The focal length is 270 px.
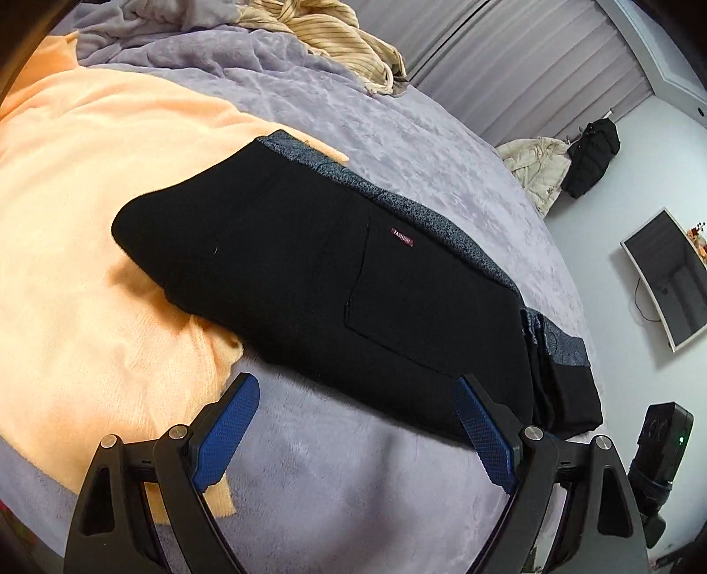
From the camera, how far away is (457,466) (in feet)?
0.49

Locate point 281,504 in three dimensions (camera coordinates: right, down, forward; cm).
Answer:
(-3.3, 9.1, 9.3)

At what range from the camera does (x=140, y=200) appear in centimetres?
9.6

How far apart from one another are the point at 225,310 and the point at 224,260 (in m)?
0.03

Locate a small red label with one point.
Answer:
(402,237)

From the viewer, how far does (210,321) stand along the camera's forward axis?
110mm

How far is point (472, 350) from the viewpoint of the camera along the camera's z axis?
0.663 feet

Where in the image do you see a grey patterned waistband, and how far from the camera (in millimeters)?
(423, 212), 226 millimeters

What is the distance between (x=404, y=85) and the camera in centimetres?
82.2

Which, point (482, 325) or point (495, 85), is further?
point (495, 85)

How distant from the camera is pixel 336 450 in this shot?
0.392ft

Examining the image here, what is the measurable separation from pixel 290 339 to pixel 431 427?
0.327 ft

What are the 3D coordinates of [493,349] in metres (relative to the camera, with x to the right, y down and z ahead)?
(0.123, 0.043, 0.219)

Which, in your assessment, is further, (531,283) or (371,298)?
(531,283)

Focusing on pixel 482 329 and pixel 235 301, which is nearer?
pixel 235 301

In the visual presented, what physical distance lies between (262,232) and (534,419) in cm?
29.7

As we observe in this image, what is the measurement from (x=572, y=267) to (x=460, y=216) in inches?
64.86

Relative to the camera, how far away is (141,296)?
9.8cm

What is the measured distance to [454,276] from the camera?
232 millimetres

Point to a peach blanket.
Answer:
(89, 220)
